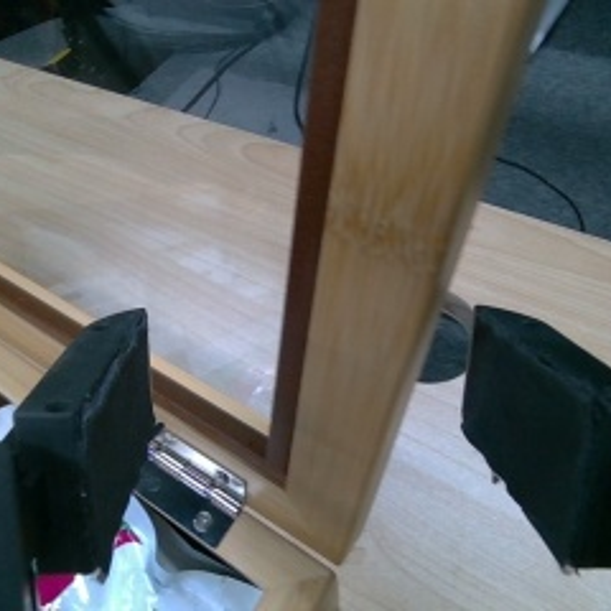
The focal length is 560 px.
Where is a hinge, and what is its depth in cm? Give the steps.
Position in the image: (189, 487)
Edges: (169, 517), (206, 460)
Size in the image = sqrt((206 - 169)^2 + (517 - 460)^2) = 68 px
Physical size: about 1.8 cm
Depth = focal length * physical size / size in the image = 560 * 1.8 / 68 = 14.8 cm
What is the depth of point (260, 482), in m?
0.13
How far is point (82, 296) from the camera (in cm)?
28.2
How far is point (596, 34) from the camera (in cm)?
141.3
